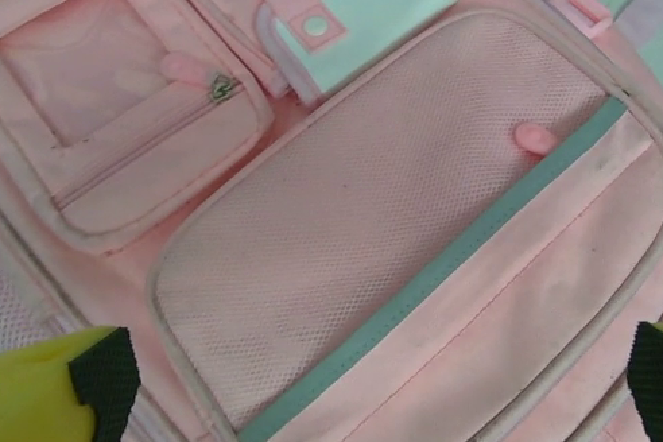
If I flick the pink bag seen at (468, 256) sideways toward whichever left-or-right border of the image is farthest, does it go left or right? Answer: Left
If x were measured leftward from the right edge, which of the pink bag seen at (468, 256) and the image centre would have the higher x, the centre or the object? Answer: The centre
